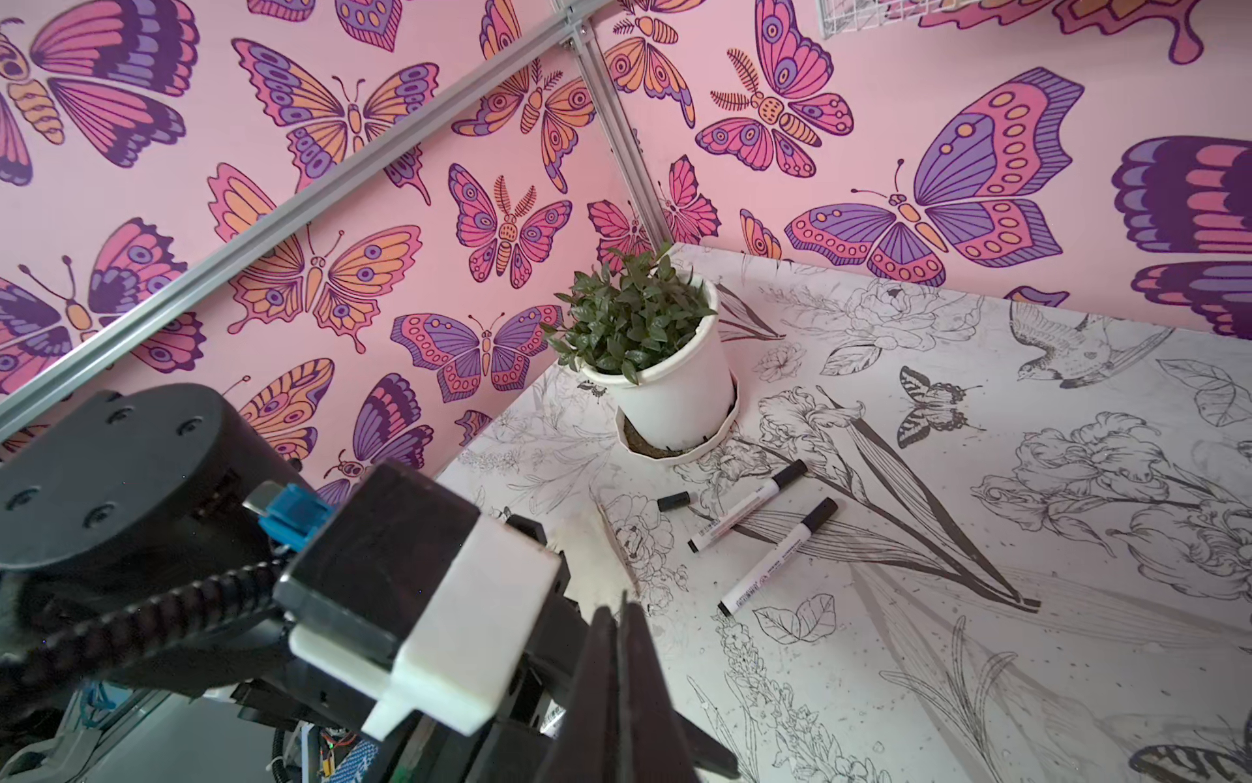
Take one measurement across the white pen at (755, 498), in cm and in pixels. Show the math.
Real span ≈ 13.8 cm
Edge pixels: (690, 548), (804, 463)
Span in pixels = √((804 − 690)² + (548 − 463)²) = 142 px
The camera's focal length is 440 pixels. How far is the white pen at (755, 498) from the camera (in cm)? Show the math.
Distance = focal length × real span / span in pixels = 440 × 13.8 / 142 = 42.8 cm
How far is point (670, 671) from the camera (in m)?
0.383
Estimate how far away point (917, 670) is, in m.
0.312
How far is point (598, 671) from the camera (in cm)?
7.4
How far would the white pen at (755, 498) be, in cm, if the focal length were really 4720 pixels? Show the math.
Distance = focal length × real span / span in pixels = 4720 × 13.8 / 142 = 458.7 cm
